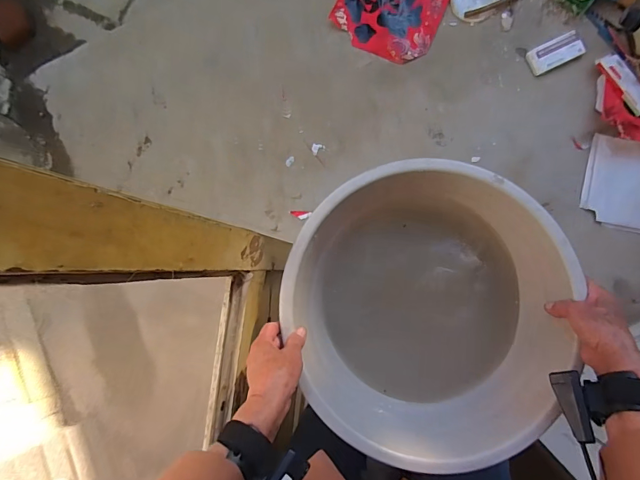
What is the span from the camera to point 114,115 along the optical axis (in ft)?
4.219

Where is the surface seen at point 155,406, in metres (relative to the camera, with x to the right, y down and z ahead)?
(-0.519, 0.528, 1.269)

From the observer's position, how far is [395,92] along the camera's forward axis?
1.158 m

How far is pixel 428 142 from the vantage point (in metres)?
1.147

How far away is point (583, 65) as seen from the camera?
3.539 ft

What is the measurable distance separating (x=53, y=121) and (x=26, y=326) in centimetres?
66.2

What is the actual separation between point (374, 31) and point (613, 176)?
832 mm

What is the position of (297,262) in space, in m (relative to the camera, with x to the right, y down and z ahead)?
(-0.027, 0.029, 0.503)

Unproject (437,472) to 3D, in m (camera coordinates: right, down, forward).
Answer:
(0.135, 0.266, 0.436)

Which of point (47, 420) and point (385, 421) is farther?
point (47, 420)

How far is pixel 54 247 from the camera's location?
0.207 meters

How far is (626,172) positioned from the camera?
41.10 inches

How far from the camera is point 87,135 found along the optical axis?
1.298 m

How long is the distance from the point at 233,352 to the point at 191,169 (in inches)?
35.92

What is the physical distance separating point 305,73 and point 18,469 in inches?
51.69

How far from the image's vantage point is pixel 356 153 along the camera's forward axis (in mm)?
1178

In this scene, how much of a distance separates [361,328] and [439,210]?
0.680 feet

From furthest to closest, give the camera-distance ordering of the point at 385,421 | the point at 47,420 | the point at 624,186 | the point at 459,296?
the point at 47,420 → the point at 624,186 → the point at 459,296 → the point at 385,421

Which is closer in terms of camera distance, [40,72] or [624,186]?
[624,186]

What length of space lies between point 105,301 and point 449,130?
1.178 m

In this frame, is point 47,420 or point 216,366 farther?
point 47,420

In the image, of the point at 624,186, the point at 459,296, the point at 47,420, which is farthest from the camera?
the point at 47,420

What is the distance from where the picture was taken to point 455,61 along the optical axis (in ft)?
3.765
